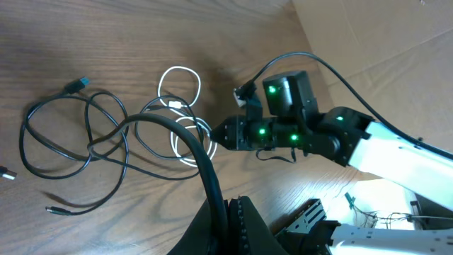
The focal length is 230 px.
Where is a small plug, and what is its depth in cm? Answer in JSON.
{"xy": [78, 85], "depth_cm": 38.9}
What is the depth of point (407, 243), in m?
0.344
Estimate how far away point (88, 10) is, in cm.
44.1
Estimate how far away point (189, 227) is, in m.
0.067
